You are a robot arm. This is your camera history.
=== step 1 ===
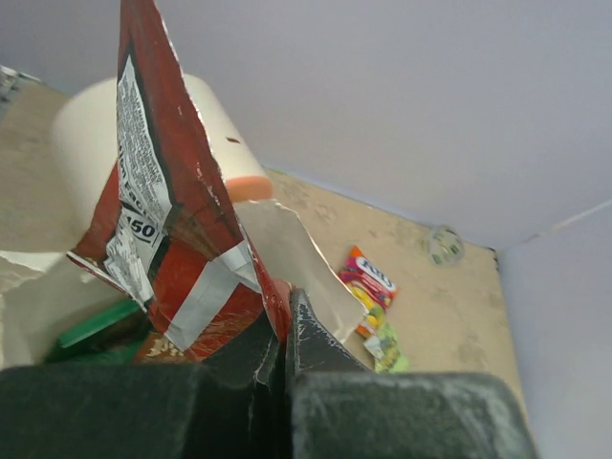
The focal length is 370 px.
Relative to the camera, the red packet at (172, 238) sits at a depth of 13.5 cm.
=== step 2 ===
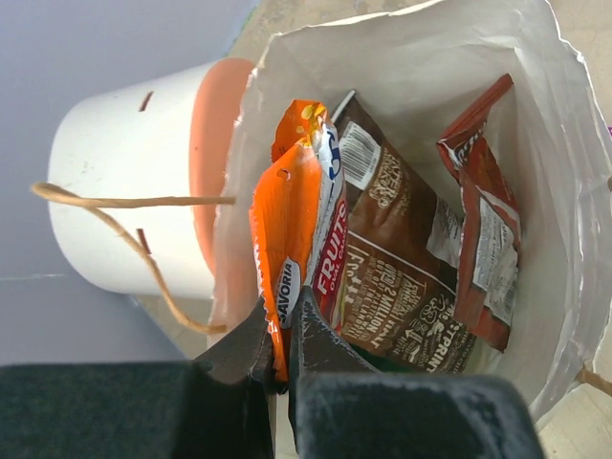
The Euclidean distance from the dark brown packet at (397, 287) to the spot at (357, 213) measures 6.6 cm.
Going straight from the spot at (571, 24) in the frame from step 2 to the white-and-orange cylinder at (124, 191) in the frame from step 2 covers 48.6 cm.
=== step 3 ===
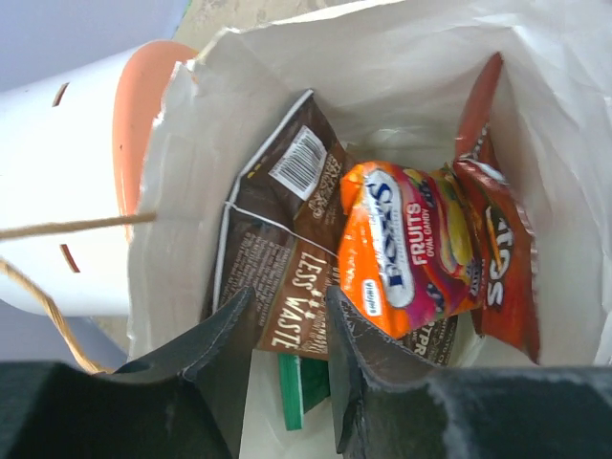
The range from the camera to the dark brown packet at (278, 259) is 24.3 cm.
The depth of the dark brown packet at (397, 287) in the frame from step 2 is 28.5 cm.
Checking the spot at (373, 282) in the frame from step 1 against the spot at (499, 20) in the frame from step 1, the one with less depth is the spot at (499, 20) in the frame from step 1.
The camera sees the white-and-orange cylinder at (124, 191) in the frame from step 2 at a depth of 29.4 cm.
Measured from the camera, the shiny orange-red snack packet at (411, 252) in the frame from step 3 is 26.2 cm away.
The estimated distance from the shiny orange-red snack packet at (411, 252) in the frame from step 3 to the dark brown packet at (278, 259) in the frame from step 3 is 9.4 cm.
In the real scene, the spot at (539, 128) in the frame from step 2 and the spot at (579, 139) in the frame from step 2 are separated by 3.8 cm, point to point.
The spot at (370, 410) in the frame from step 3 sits 6.0 cm from the camera.
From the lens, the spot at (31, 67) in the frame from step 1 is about 61.5 cm away.
